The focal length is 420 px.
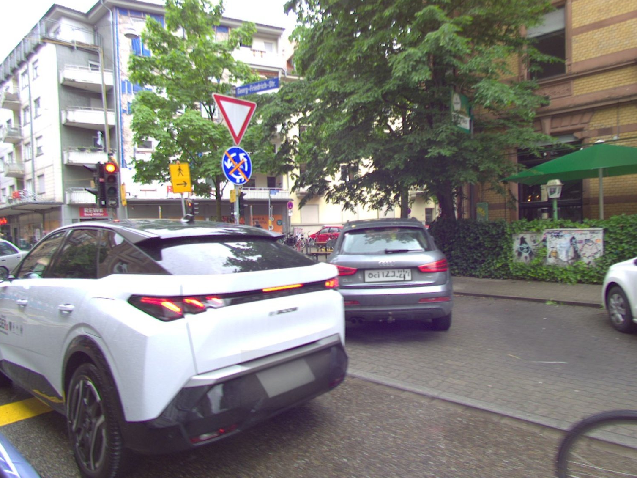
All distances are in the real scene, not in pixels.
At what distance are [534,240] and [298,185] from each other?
7.57 meters

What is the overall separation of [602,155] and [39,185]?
3601 cm

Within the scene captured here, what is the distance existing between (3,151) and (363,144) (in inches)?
1665

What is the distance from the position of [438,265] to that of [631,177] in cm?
920

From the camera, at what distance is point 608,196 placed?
37.2 ft

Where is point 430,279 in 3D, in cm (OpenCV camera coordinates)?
(141, 49, 522)

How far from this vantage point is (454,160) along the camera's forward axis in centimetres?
925

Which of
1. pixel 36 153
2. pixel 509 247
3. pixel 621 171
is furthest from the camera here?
pixel 36 153

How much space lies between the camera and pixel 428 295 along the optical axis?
201 inches

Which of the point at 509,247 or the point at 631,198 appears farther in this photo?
the point at 631,198

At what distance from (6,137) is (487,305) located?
39.5 meters

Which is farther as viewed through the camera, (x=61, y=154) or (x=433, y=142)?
(x=61, y=154)

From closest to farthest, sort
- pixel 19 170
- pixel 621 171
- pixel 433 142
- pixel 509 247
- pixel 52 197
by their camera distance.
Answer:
pixel 433 142
pixel 509 247
pixel 621 171
pixel 52 197
pixel 19 170

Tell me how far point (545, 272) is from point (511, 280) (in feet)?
2.30

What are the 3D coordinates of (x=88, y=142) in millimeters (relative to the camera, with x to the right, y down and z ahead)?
(-16885, -6940, 31743)

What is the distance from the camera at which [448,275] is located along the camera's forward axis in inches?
205

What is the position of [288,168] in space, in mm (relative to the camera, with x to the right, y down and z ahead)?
(-845, -1961, 12061)

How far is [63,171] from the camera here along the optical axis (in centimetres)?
3053

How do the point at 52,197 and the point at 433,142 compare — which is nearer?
the point at 433,142

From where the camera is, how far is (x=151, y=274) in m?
4.12

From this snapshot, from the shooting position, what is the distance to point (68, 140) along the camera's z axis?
101 feet

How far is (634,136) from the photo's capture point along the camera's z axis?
10052 mm

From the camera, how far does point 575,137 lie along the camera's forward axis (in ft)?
39.0
